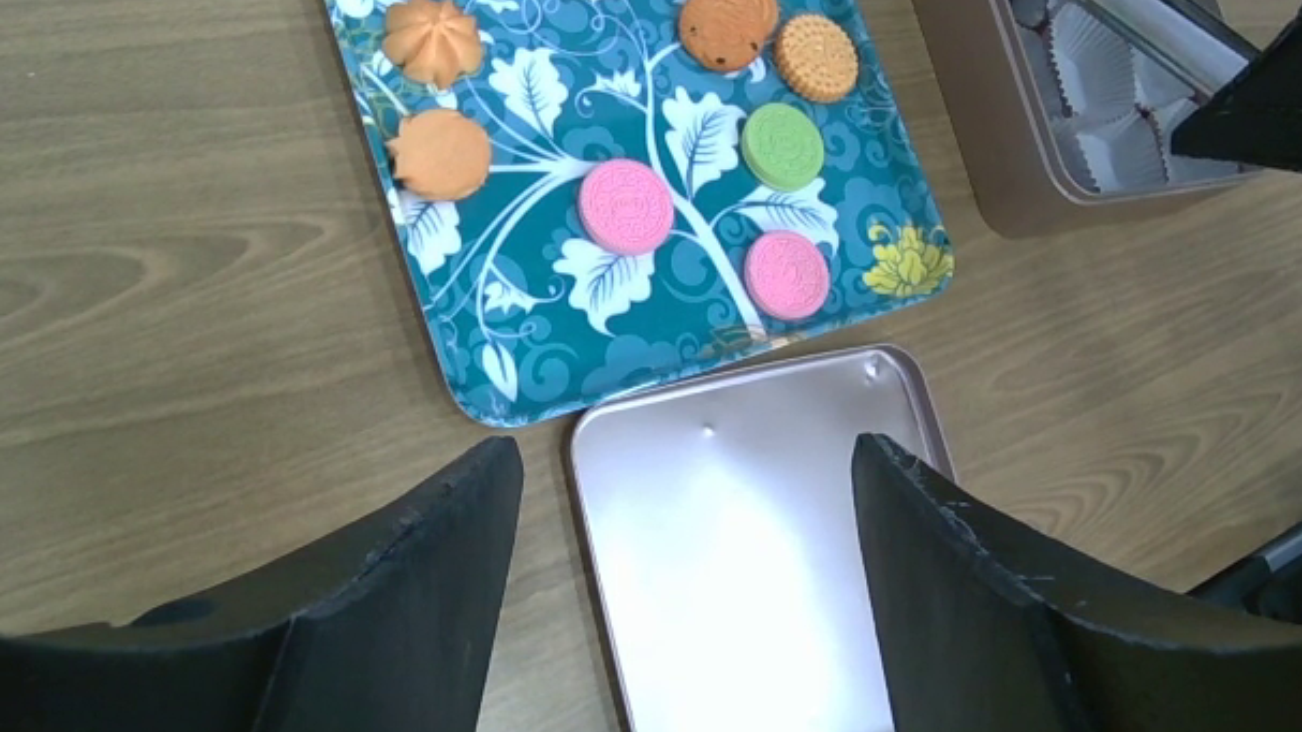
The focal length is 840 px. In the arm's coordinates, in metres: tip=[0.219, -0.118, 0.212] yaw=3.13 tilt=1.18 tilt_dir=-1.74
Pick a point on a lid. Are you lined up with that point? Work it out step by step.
Lid: at (743, 608)
Where the gripper would land if lowered vertically: (501, 527)
Gap right in the picture ≈ 0.106 m
Gap up in the picture ≈ -0.033 m
Picture right, in the arm's axes = (cos(yaw), sin(yaw)) = (cos(3.13), sin(3.13)) = (-1.000, 0.012)
Picture up, in the arm's axes = (-sin(yaw), cos(yaw)) = (-0.012, -1.000)
Move = gap right · picture right + gap up · picture up = 0.106 · (-1.000, 0.012) + (-0.033) · (-0.012, -1.000) = (-0.106, 0.034) m
Goal = tip + move = (0.219, -0.118) + (-0.106, 0.034) = (0.113, -0.084) m
Distance to move = √((-0.106)² + 0.034²) = 0.111 m
Lined up (within 0.02 m)? 0.111 ≥ 0.02, so no
